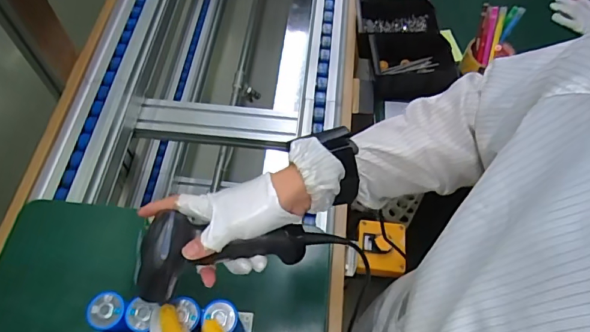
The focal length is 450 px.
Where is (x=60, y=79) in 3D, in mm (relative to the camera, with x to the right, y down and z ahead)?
(-400, -147, 762)

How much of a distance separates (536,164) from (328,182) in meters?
0.17

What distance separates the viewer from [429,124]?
42.8 cm

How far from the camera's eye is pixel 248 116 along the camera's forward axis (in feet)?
2.77

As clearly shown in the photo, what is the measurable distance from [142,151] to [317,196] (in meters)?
0.73

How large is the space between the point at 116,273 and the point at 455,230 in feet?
1.63

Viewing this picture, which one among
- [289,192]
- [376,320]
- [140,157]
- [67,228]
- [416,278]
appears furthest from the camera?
[140,157]

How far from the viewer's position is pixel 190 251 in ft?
1.32

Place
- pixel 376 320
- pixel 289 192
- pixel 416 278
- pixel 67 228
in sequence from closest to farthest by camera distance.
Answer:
pixel 416 278 < pixel 289 192 < pixel 376 320 < pixel 67 228

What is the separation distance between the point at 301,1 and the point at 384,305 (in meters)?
0.83

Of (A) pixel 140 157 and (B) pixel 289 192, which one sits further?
(A) pixel 140 157

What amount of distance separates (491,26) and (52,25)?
2.313 ft

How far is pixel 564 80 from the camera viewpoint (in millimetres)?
284

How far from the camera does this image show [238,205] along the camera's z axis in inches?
15.65

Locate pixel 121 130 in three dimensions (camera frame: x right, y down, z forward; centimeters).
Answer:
(-33.2, -6.8, 84.9)

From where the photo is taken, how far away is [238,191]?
0.41 metres

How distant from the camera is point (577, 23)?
0.81 meters

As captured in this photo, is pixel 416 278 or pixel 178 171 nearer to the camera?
pixel 416 278

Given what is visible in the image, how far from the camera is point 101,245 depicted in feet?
2.13

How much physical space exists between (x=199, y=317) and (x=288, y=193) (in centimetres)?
17.3

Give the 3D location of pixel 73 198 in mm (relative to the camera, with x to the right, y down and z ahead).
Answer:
(-421, 62, 847)

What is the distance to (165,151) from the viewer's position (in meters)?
1.05

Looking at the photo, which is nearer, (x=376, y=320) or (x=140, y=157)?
(x=376, y=320)
